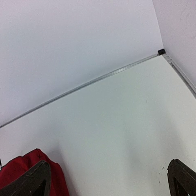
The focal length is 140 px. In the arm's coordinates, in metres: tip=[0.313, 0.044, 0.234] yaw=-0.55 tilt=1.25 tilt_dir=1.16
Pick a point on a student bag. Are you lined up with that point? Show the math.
Student bag: pixel (16, 172)
Spot straight below the gripper: (154, 190)
Error right in the picture ≈ -0.279 m
Error up in the picture ≈ 0.018 m
Picture right, in the arm's axes = (cos(yaw), sin(yaw)) = (cos(-0.55), sin(-0.55)) = (0.853, -0.523)
Picture up, in the arm's axes = (-sin(yaw), cos(yaw)) = (0.523, 0.853)
Move = error right × picture right + error up × picture up = -0.279 × (0.853, -0.523) + 0.018 × (0.523, 0.853) = (-0.229, 0.161) m
New position = tip + move = (0.313, 0.044) + (-0.229, 0.161) = (0.084, 0.205) m
Distance to move = √((-0.229)² + 0.161²) = 0.280 m
Lined up (within 0.02 m)? 0.280 ≥ 0.02, so no
